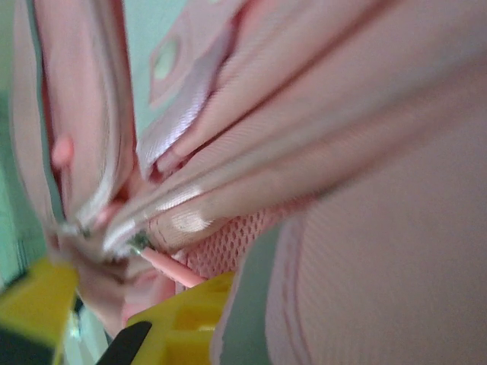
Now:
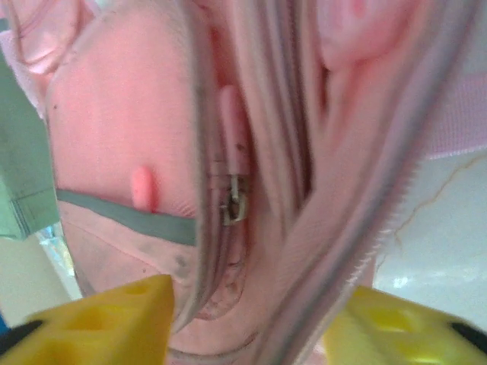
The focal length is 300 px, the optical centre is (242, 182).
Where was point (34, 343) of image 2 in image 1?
on the gripper
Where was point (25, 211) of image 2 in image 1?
[32, 253]
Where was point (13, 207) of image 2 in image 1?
[20, 248]
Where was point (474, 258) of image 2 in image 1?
out of view
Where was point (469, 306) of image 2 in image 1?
out of view
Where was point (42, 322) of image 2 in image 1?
on the gripper
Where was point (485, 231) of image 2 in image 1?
out of view
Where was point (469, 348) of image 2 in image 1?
on the gripper
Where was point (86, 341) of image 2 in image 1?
on the gripper
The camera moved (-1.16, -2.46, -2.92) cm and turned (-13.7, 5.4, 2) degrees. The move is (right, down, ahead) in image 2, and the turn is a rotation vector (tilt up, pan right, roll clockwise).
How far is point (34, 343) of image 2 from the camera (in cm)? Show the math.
Same point in image 1: it moves with the camera, so can't triangulate
Estimated depth ≈ 5.7 cm
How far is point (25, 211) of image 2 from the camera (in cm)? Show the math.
Same point in image 1: (32, 253)
Lens distortion: small
Corrected for the turn = (32, 253) rotated by (13.7, -5.4, -2) degrees = (-4, 190)
Parallax in x = -4 - 25 = -29 px
Pixels from centre = -4 - 242 = -246 px
Depth = (focal length × move right - pixels from centre × move ahead) / parallax = (300 × (-1.16) - (-246) × (-2.92)) / (-29) = (-348 - 718.32) / (-29) = -1066.32 / (-29) = 36.8 cm
